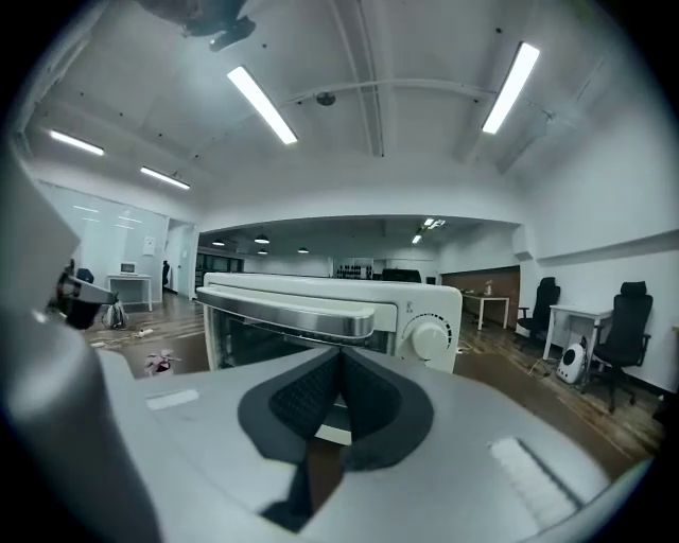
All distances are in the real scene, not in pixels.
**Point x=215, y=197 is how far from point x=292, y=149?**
about 2.67 m

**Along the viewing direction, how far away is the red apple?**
I can't see the red apple here.

